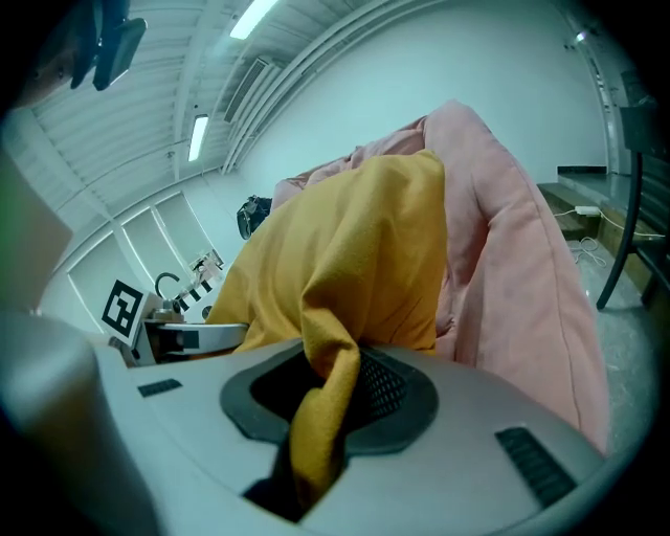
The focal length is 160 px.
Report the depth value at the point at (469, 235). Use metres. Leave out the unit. 0.218
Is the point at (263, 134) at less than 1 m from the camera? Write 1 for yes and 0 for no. 0
